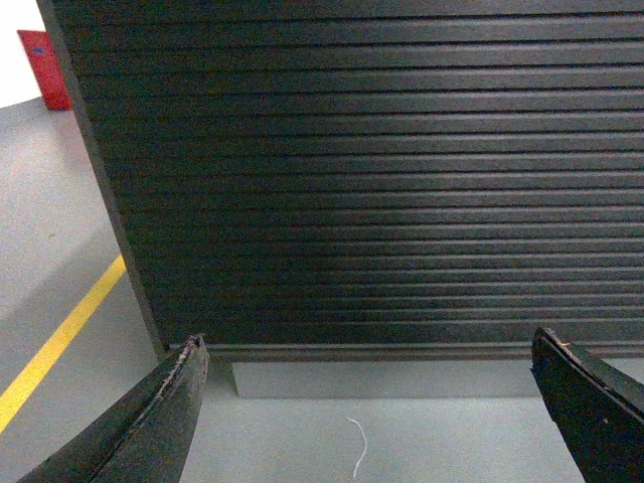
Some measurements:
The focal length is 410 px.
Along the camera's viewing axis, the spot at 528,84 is 0.418m out.
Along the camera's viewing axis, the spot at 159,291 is 0.577m out.
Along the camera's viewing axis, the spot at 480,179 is 0.473m out.
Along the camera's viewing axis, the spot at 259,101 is 0.436m out.
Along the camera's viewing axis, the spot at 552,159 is 0.460m out.
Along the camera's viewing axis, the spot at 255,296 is 0.576m out.
